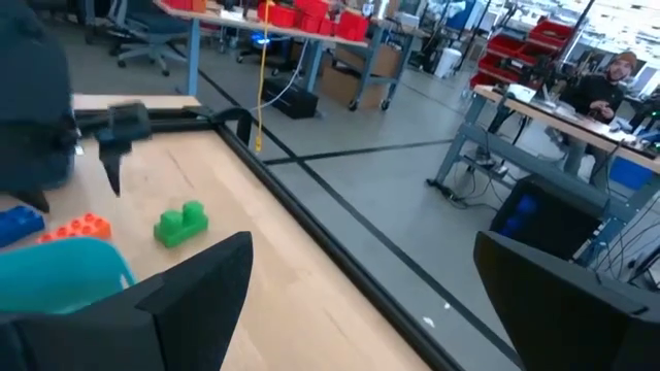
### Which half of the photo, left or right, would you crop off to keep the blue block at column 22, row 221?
right

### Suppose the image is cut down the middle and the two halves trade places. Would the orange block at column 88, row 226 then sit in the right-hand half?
yes

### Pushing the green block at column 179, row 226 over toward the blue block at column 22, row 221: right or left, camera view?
left

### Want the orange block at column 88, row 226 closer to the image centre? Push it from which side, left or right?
left

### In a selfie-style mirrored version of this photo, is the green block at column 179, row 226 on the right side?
yes

